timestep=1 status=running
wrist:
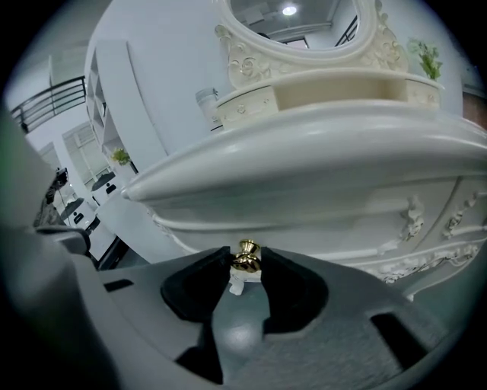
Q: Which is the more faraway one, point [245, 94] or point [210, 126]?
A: point [210, 126]
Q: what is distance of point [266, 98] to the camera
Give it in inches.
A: 9.5
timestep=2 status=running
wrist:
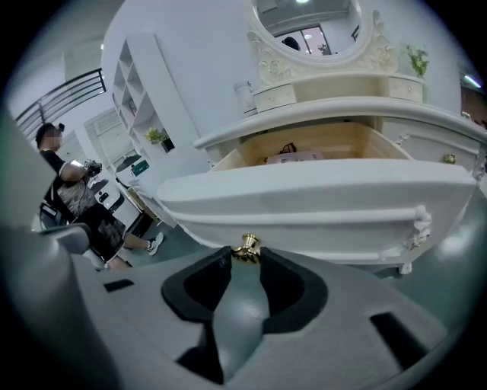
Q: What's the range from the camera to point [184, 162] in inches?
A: 31.7
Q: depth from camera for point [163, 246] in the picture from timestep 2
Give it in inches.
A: 44.6
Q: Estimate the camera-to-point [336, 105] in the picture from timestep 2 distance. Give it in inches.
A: 5.1
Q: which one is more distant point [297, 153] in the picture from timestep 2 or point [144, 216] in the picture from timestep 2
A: point [144, 216] in the picture from timestep 2
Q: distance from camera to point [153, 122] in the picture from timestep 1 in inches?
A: 23.0
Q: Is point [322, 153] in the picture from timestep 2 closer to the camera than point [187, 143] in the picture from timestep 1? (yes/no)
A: Yes.
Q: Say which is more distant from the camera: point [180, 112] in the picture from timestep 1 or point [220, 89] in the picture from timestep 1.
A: point [180, 112] in the picture from timestep 1
